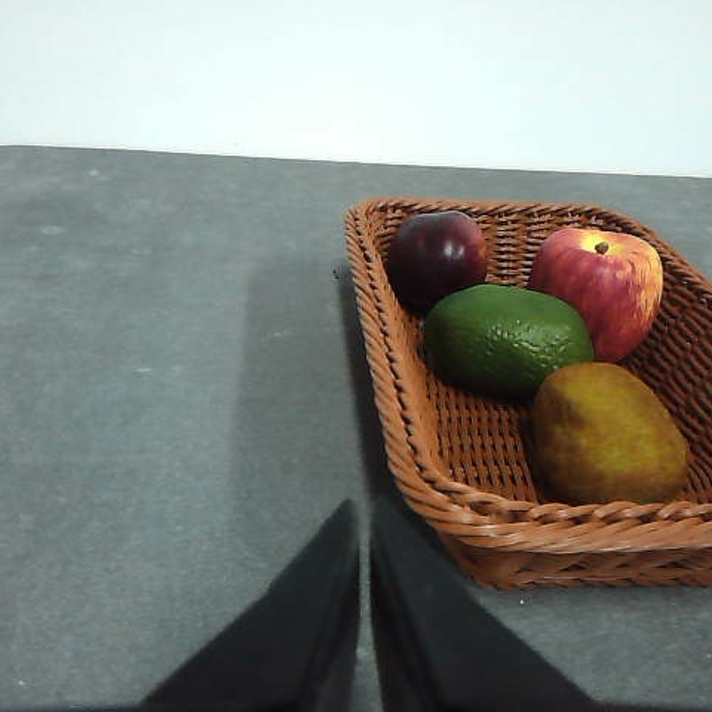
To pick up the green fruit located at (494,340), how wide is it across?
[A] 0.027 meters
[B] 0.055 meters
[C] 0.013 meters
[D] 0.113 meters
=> [B] 0.055 meters
